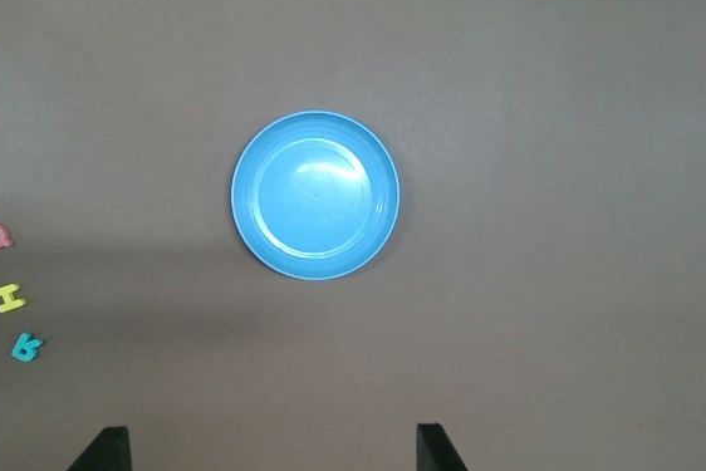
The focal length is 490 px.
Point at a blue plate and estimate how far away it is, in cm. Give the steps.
Position in the image: (317, 182)
Edge pixels: (315, 111), (315, 279)
Span in pixels = 279 - 111 = 168 px
Actual span ≈ 19.8 cm
Distance = focal length · actual span / span in pixels = 490 · 19.8 / 168 = 57.8 cm
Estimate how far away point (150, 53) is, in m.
0.568
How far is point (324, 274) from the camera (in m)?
0.587
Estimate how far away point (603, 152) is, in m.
0.591
